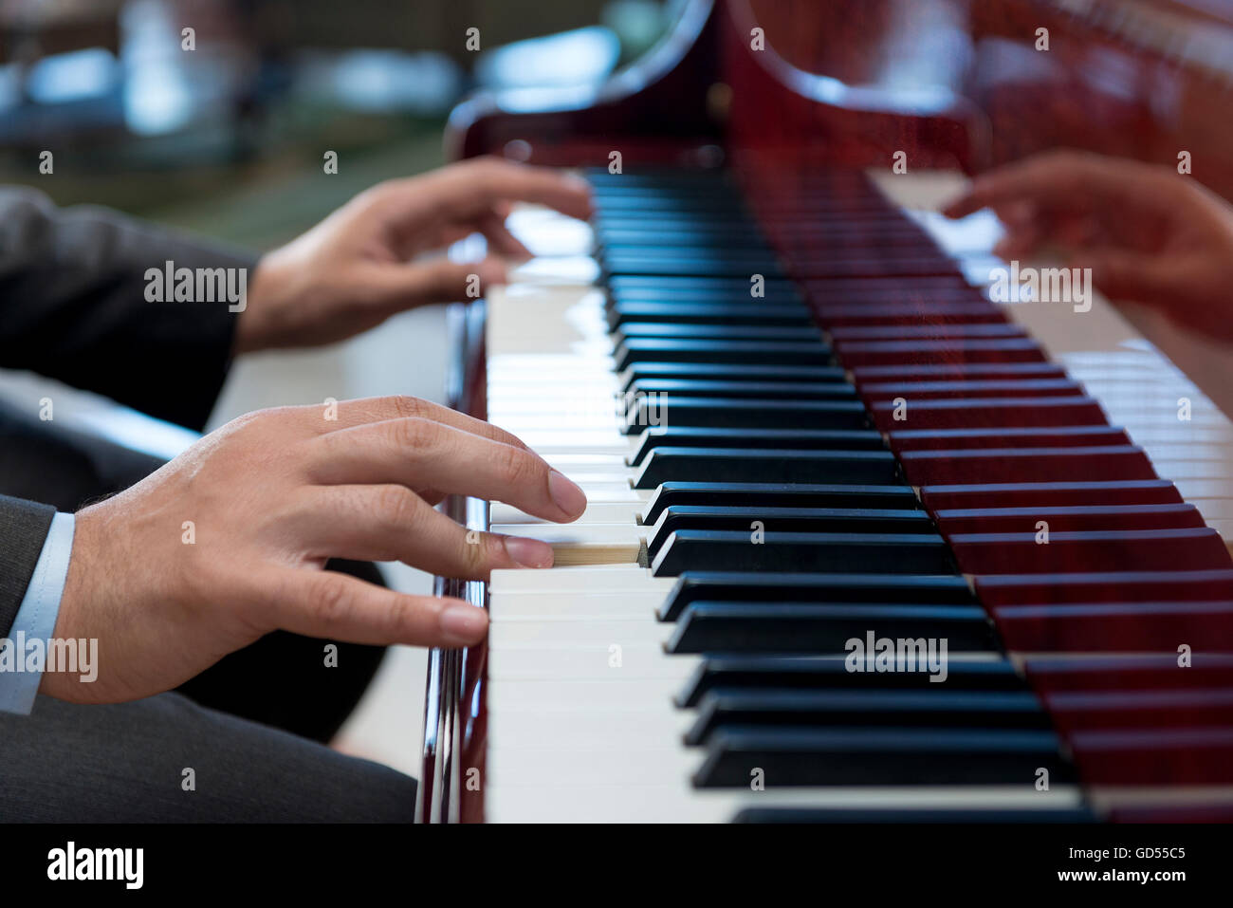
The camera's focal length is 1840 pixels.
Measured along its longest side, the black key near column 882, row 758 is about 9.3 centimeters.
